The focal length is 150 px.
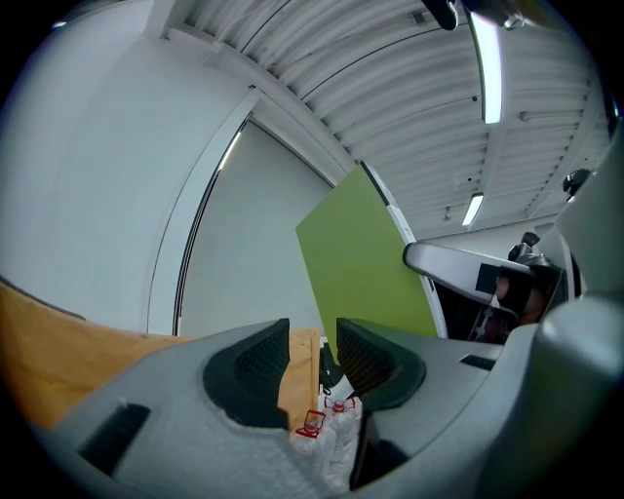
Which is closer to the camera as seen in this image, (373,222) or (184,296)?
(373,222)

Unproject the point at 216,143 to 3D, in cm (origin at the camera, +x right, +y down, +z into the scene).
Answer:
(-49.8, -54.0, 60.2)

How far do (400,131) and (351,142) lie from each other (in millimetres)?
584

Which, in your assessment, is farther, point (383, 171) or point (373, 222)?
point (383, 171)

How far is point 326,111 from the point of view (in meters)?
1.183

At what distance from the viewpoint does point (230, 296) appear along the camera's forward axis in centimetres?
76.3

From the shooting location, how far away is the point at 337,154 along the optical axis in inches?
60.83

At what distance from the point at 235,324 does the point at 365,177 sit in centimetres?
94.9

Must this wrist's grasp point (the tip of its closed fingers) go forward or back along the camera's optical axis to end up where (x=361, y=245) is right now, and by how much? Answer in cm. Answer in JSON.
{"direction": "forward", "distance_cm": 5.2}

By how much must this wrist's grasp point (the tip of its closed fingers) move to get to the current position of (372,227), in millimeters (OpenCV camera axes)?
(58, -73, 40)

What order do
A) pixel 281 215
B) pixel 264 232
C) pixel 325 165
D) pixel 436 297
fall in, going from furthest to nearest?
pixel 325 165
pixel 281 215
pixel 264 232
pixel 436 297

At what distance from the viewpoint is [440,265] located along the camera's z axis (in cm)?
8.9

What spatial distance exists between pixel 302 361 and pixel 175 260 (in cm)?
85.7

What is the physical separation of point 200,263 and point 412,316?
0.880 m

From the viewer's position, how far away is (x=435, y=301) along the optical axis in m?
0.098

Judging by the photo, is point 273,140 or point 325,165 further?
point 325,165

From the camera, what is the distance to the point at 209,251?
713mm

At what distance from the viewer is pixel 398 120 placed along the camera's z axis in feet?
3.730

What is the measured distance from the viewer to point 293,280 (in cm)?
115.4

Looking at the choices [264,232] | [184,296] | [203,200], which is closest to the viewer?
[184,296]

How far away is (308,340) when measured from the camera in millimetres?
840

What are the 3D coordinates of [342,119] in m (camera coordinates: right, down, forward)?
(0.328, -1.349, 1.260)

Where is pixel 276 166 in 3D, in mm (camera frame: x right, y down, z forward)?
(-307, -699, 1172)

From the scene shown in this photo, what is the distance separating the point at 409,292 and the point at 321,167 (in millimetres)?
1744

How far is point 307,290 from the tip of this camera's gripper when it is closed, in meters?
1.191

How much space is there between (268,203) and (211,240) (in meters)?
0.507

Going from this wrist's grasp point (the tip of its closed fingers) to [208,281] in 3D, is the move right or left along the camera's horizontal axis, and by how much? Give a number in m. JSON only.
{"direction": "left", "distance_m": 0.563}
